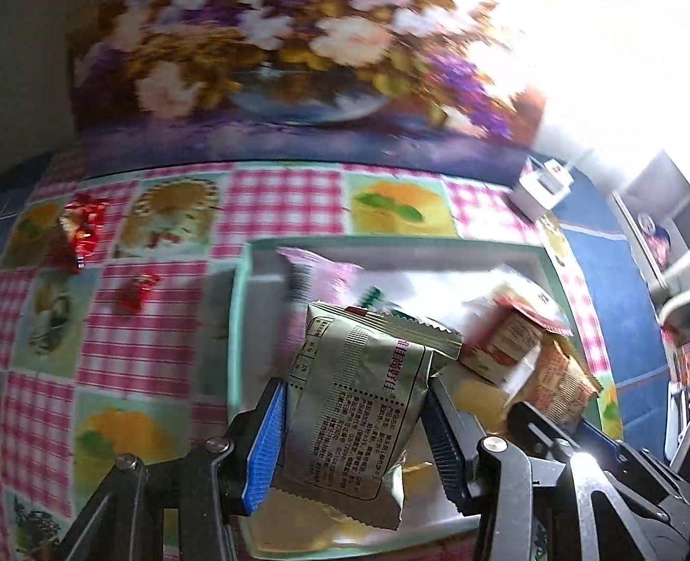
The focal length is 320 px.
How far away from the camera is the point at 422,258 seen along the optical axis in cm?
27.9

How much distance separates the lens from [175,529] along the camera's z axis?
0.148 meters

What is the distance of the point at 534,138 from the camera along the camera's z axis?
0.317 m

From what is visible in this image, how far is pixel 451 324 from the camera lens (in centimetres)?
25.3

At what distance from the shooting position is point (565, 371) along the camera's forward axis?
0.462 feet

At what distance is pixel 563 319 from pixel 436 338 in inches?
7.10

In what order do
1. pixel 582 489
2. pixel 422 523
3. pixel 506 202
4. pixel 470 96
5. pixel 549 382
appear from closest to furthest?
pixel 582 489
pixel 549 382
pixel 422 523
pixel 470 96
pixel 506 202

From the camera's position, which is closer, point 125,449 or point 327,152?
point 125,449

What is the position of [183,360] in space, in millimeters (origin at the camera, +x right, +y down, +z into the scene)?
(-127, 60, 217)

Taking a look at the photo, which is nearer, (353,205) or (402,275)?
(402,275)

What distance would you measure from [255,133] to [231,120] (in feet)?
0.105

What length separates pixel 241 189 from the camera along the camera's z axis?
1.025ft

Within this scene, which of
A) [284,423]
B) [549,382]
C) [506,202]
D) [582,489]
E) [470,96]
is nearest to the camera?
[582,489]

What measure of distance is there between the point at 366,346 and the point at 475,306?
0.632 ft

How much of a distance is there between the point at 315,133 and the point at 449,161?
16.2cm

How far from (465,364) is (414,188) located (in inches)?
8.09

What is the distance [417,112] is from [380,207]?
120 mm

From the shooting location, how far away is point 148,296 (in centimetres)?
24.0

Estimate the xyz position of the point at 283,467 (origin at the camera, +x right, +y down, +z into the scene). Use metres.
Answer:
(-0.024, 0.071, 0.104)

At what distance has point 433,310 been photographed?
0.259m

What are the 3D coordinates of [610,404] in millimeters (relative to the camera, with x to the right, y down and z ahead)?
(284, 126, 226)

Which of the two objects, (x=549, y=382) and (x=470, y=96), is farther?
(x=470, y=96)

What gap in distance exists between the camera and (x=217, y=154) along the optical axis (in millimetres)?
328
